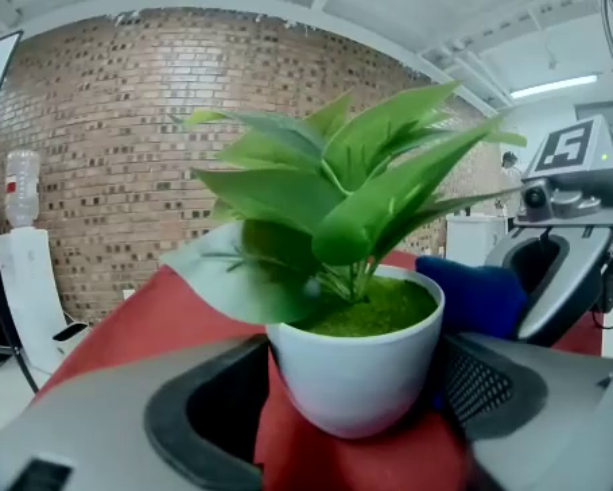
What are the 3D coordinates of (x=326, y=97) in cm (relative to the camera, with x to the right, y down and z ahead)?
(12.1, -127.5, 153.1)

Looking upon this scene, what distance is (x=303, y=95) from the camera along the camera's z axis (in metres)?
1.477

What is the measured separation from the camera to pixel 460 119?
210.4 centimetres

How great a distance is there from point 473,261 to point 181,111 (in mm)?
3186

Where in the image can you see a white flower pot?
[357, 358]

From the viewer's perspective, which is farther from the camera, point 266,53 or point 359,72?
point 359,72

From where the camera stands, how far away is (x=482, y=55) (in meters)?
1.364

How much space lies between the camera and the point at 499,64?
1438 millimetres

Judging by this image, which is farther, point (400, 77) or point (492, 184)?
point (492, 184)

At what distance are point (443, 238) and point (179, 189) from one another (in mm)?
2827

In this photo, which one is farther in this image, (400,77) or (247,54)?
(400,77)

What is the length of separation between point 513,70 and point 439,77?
1.403 meters

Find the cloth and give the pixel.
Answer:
[473, 296]

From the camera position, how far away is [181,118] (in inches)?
49.68

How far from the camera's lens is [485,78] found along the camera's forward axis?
5.405ft

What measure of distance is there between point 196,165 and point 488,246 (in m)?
2.985

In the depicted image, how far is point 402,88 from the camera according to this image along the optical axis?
173.5cm

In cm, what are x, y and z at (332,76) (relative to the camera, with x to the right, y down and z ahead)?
(15.7, -152.3, 151.0)

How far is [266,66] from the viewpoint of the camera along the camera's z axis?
1.350m
